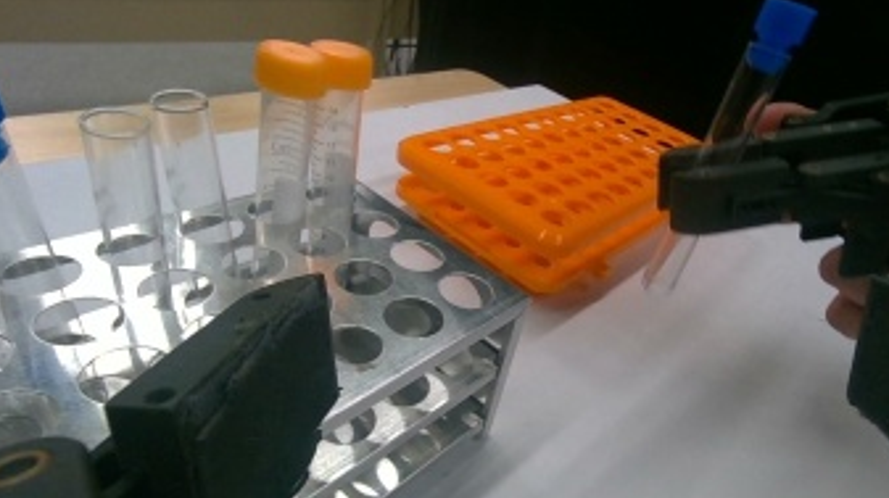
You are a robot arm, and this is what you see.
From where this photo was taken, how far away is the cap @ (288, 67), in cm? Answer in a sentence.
Looking through the camera, the cap @ (288, 67) is about 17 cm away.
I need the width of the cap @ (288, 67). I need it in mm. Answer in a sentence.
The cap @ (288, 67) measures 20 mm across.
